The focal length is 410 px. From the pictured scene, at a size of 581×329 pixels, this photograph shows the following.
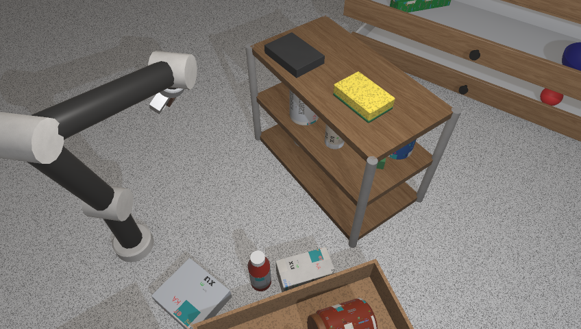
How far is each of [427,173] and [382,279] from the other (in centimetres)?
28.1

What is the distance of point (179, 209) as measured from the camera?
105.6cm

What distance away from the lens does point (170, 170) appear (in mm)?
1136

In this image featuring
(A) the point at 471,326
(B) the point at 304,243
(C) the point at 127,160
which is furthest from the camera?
(C) the point at 127,160

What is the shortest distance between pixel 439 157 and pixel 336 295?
38.4cm

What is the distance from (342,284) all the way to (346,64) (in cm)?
48.9

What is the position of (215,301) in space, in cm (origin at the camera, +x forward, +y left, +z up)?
(86.7, 15.8, -28.8)

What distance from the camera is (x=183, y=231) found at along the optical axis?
101.6 cm

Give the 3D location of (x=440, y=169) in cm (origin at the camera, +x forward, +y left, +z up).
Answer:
(113.4, -41.4, -1.4)

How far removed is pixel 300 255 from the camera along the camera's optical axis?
0.900m

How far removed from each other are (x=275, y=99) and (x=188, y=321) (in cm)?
56.5

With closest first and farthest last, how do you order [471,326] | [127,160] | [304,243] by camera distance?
[471,326] < [304,243] < [127,160]

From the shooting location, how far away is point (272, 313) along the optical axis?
88.6 cm

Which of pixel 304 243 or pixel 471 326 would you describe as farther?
pixel 304 243

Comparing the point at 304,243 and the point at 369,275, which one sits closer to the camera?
the point at 369,275

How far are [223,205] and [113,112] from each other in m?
0.437

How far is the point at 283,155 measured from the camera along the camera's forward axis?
114.5 cm

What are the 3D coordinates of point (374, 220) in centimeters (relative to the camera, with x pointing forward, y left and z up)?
(101.4, -20.7, -13.7)

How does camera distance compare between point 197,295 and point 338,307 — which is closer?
point 338,307

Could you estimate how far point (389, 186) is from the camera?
0.894 meters

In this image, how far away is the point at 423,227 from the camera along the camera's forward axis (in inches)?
40.14

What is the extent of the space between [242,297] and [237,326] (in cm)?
6.3

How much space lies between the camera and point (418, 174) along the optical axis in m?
1.124
